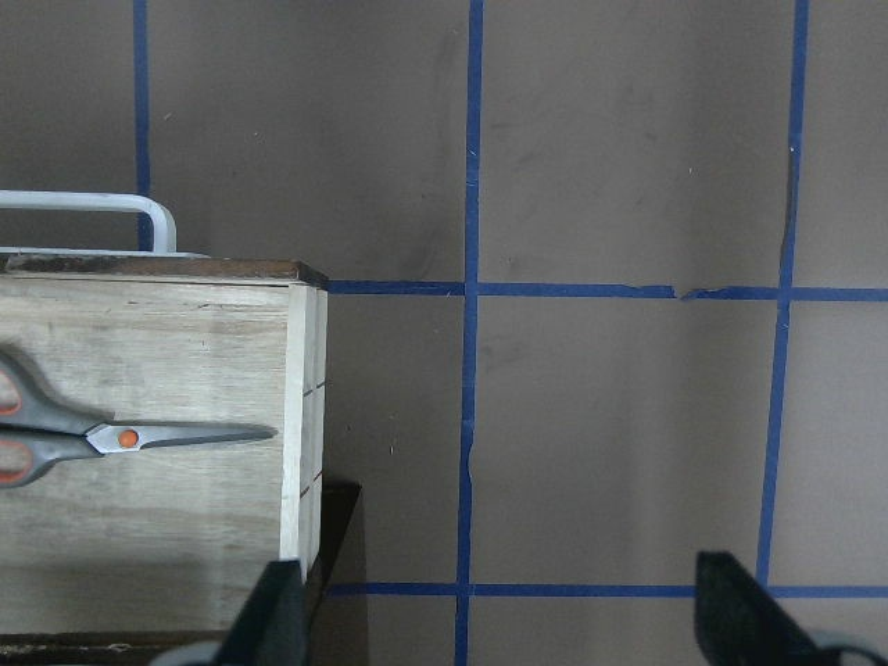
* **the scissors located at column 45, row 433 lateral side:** left
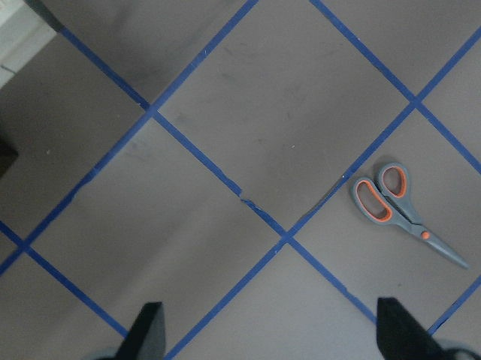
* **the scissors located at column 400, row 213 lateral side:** right
